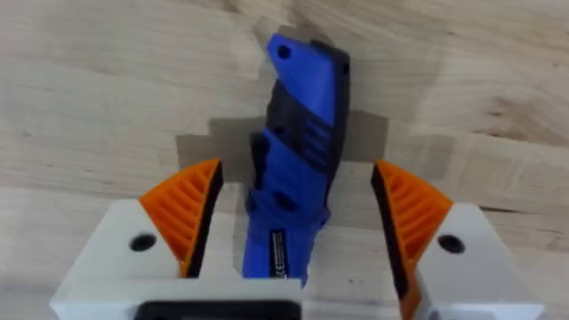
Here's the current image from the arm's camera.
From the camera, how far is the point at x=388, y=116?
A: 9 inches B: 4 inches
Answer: A
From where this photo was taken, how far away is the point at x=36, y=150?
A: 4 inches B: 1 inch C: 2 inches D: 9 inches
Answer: D
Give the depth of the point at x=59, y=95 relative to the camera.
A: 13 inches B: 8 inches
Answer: B
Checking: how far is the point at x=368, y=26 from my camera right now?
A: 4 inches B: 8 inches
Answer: B
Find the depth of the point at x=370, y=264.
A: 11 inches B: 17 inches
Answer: A
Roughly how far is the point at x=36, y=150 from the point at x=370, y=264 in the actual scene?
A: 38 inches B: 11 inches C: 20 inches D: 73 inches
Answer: B
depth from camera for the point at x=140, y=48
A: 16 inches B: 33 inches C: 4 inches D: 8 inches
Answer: D
